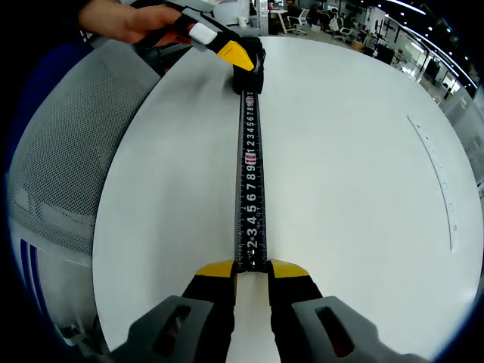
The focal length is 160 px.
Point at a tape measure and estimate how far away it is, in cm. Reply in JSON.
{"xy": [251, 245], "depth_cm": 11.2}
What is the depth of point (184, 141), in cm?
18.7
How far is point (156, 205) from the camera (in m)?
0.15
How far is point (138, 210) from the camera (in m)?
0.15
